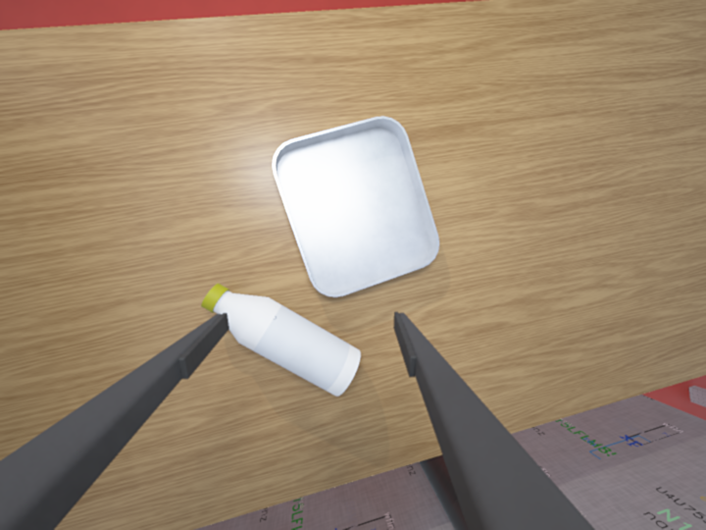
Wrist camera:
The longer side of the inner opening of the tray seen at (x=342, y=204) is 18.4 cm.
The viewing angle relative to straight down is 8°.
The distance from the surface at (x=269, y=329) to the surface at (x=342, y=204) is 17.2 cm.
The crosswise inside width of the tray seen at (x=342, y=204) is 16.1 cm.
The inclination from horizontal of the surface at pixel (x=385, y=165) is 0°.
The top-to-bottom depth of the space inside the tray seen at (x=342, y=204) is 2.2 cm.
